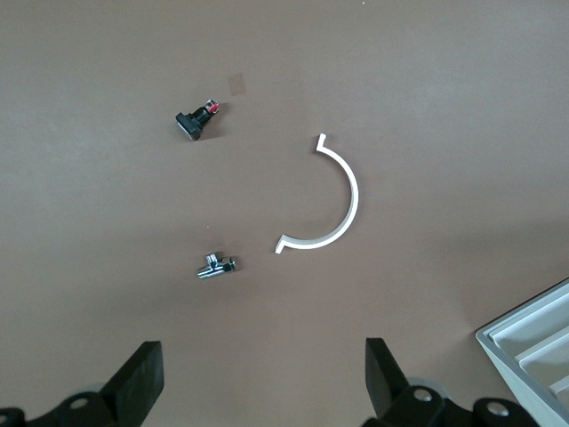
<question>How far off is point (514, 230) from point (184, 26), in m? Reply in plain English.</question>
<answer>Taking depth into account, point (184, 26) and point (514, 230) are 0.591 metres apart.</answer>
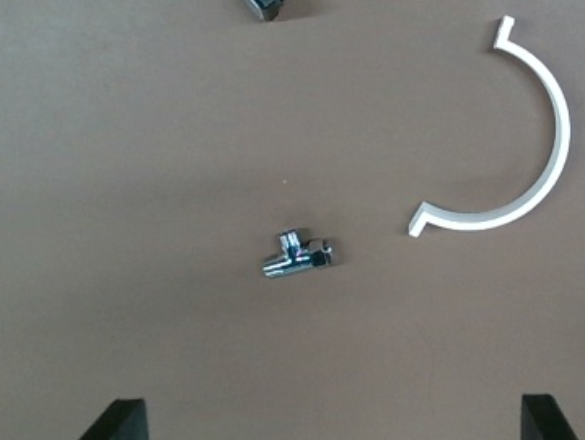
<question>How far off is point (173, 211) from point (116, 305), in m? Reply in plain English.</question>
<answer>Taking depth into account, point (116, 305) and point (173, 211) are 0.108 metres apart.</answer>
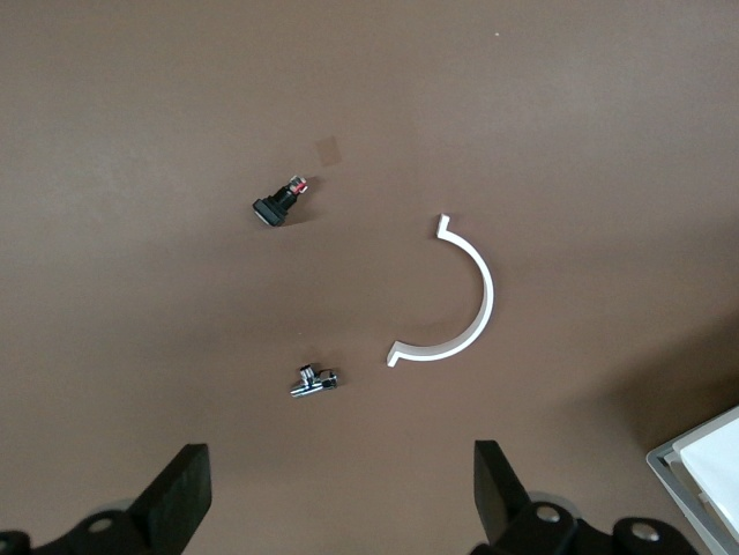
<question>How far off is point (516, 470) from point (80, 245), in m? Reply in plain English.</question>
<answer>Taking depth into account, point (80, 245) and point (516, 470) are 0.632 metres apart.</answer>
